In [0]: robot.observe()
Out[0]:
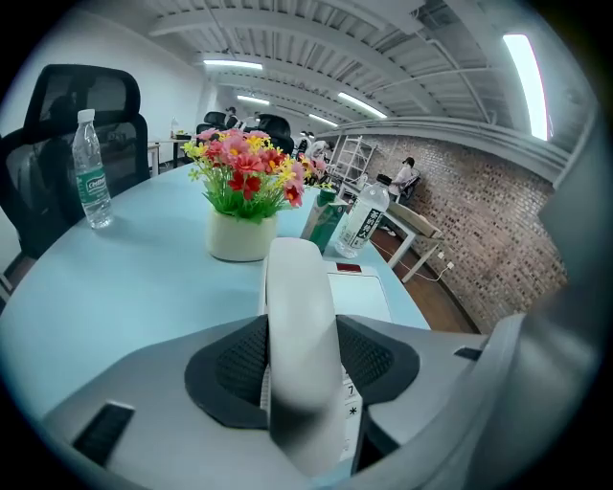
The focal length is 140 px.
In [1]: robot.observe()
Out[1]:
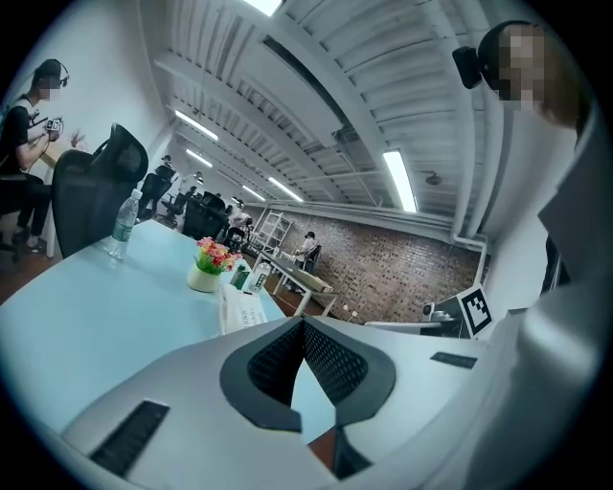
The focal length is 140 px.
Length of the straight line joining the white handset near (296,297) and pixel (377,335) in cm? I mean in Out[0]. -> 6.3
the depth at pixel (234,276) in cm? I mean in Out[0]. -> 20.2
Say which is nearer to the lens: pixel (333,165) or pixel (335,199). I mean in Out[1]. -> pixel (333,165)
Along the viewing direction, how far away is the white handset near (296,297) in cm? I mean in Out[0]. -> 10.9
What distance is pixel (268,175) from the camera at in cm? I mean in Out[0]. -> 13.7
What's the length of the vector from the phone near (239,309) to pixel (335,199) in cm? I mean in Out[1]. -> 378.1
